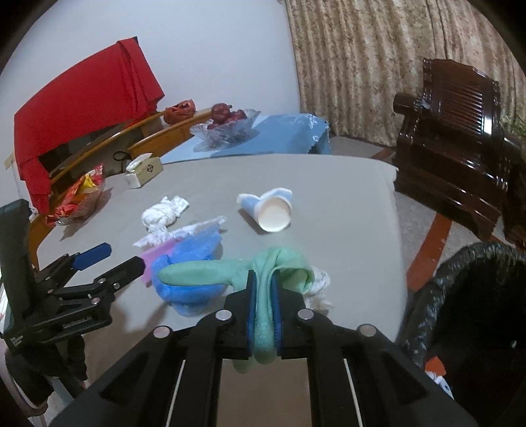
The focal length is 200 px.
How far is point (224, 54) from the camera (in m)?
1.394
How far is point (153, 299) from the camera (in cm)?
22.3
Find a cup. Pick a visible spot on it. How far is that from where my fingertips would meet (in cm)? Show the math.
Where the fingertips would meet: pixel (265, 279), depth ≈ 12.9 cm
Cup: pixel (271, 209), depth ≈ 26.4 cm
Forward = object depth − fingertip depth = 26.4 − 12.9 = 13.5 cm
Right of the fingertips ≈ 0.9 cm
Down from the fingertips ≈ -5.5 cm
Total distance = √(forward² + right² + down²) = √(13.5² + 0.9² + (-5.5)²) = 14.6 cm
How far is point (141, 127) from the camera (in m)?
1.058
